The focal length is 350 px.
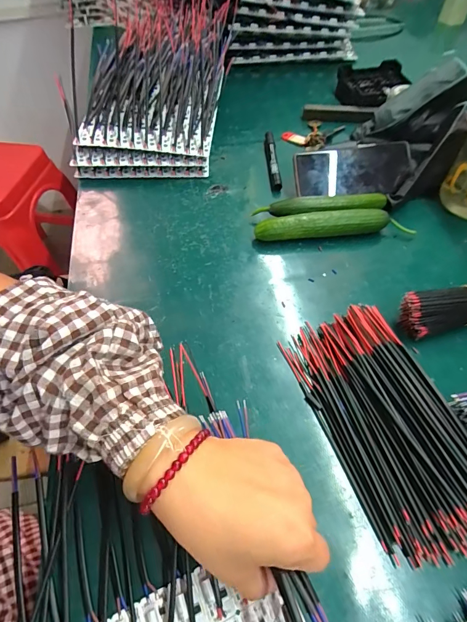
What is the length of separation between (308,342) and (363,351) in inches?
2.12

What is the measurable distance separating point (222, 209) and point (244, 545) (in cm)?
40.1

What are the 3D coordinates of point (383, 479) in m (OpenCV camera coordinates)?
(0.123, 0.138, 0.289)

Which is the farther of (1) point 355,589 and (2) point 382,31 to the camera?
(2) point 382,31

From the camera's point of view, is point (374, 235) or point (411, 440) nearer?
point (411, 440)

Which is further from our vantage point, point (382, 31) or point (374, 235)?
point (382, 31)

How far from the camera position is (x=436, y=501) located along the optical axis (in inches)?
10.77

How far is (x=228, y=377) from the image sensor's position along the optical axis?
34.4 centimetres

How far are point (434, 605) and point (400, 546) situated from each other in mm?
38

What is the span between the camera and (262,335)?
1.223 ft

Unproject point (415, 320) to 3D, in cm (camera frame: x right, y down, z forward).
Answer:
(18.2, 1.0, 35.2)

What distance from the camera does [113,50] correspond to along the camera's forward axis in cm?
58.3

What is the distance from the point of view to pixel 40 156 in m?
1.00

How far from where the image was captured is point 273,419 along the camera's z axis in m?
0.32

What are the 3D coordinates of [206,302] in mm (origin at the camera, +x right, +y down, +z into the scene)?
(-30, -9, 397)

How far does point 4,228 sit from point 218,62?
31.99 inches

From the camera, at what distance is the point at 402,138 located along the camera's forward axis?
0.50 metres

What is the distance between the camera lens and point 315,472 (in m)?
0.30

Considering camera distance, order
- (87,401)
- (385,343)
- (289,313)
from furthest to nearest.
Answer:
(289,313) > (385,343) > (87,401)

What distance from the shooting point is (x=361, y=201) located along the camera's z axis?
1.523ft

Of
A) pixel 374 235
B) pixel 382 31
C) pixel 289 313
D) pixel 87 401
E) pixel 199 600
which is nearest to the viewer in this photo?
pixel 87 401

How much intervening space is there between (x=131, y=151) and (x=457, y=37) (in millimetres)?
920

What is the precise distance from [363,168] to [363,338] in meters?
0.27
